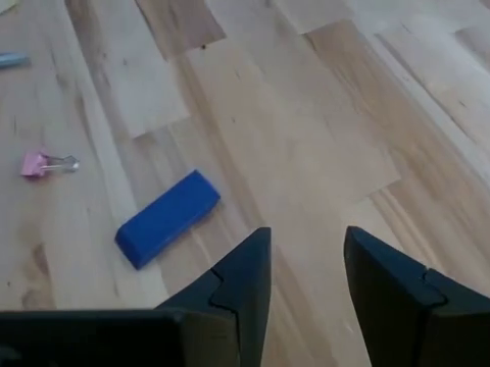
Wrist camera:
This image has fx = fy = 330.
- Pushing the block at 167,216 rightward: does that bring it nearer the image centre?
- yes
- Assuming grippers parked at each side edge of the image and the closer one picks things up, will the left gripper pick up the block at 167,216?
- yes
